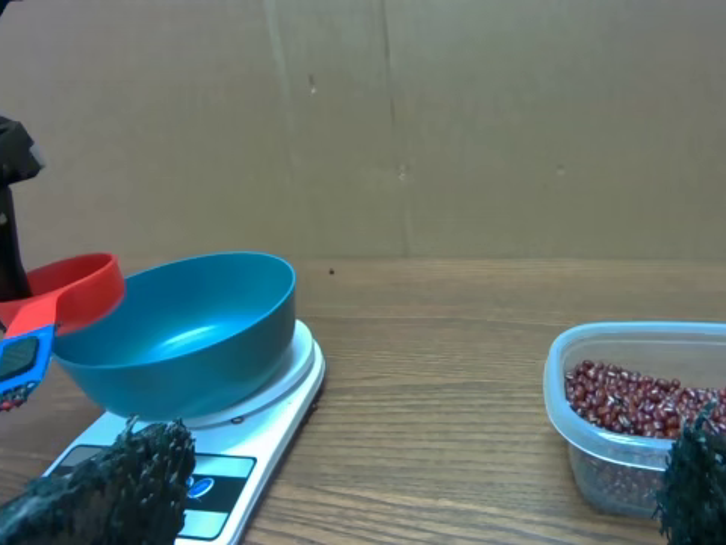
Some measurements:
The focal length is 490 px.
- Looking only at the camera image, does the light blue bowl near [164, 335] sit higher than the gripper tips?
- Yes.
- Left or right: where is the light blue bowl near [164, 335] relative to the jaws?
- Left.
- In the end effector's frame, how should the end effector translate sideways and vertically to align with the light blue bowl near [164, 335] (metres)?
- Left by 0.232 m / down by 0.151 m.
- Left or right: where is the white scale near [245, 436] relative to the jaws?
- Left.
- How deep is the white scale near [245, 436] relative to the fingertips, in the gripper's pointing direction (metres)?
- Approximately 0.187 m.
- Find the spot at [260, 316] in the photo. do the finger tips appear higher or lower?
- Lower.
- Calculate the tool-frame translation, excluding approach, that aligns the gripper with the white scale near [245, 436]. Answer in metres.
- Left by 0.132 m / down by 0.174 m.
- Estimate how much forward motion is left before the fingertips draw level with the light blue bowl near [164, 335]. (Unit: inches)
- Approximately 11.1 in.
